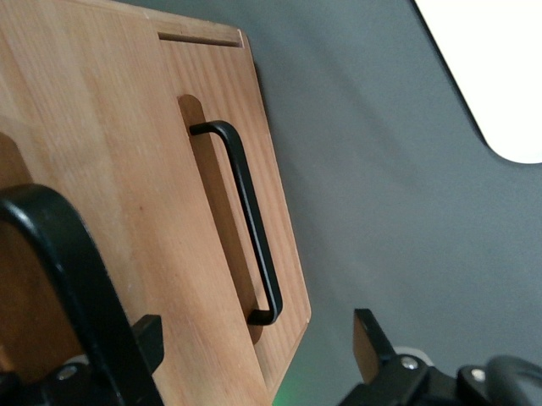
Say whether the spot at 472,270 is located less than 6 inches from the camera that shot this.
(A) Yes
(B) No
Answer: (B) No
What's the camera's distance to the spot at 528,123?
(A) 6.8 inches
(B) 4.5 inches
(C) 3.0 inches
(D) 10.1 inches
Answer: (D) 10.1 inches
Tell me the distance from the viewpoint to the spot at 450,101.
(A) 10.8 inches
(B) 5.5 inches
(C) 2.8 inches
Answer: (A) 10.8 inches
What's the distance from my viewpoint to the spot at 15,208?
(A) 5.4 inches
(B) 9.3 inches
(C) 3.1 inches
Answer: (C) 3.1 inches
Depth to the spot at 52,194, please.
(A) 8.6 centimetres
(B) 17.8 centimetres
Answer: (A) 8.6 centimetres
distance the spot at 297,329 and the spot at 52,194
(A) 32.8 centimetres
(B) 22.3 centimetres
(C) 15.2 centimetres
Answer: (A) 32.8 centimetres
